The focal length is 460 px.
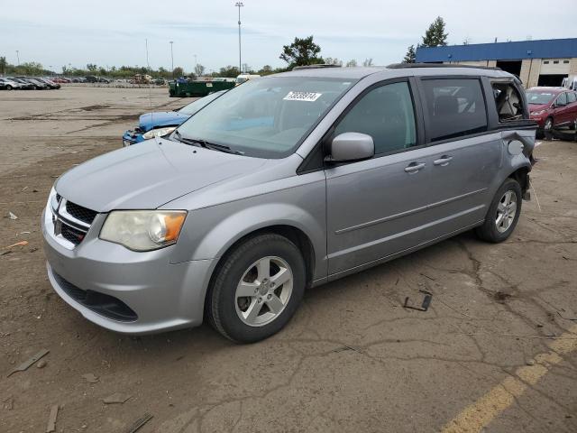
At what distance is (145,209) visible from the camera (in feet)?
8.54

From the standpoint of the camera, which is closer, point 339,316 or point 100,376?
point 100,376

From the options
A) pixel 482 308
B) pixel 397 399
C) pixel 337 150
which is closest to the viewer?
pixel 397 399

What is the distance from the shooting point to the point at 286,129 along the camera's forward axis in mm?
3385

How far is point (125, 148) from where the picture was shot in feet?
12.9

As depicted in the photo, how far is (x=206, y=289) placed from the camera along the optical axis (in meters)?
2.73

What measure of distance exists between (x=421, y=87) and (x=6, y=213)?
5.27 meters

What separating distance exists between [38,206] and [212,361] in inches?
178

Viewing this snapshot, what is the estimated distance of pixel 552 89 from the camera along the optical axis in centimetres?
1572

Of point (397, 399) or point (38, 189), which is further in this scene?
point (38, 189)

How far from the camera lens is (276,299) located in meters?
3.12

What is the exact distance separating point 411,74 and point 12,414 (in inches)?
143

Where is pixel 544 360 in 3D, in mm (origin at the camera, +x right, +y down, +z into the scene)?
(1664, 933, 2984)

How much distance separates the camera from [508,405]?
2.56 metres

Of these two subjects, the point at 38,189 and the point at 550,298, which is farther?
the point at 38,189

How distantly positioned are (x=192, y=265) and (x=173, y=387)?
73 centimetres

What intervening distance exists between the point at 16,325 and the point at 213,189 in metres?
1.84

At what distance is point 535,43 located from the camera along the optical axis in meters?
49.4

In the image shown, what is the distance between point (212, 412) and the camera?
248cm

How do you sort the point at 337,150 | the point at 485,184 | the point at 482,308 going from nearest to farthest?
the point at 337,150 → the point at 482,308 → the point at 485,184

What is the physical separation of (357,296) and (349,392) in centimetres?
123

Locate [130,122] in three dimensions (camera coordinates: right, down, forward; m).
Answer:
(-6.79, -4.04, 19.73)

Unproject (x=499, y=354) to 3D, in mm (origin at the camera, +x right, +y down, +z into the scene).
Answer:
(1394, 912, 3033)
